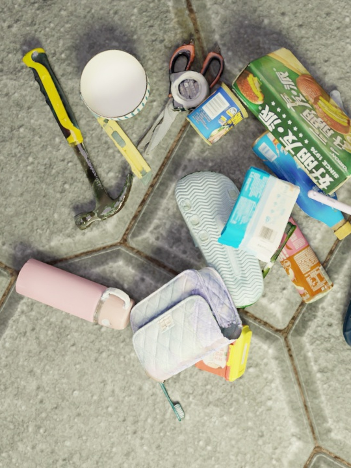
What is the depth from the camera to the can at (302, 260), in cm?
100.3
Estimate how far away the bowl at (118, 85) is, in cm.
102.3
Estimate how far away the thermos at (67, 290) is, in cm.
102.4
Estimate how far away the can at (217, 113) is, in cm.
99.2
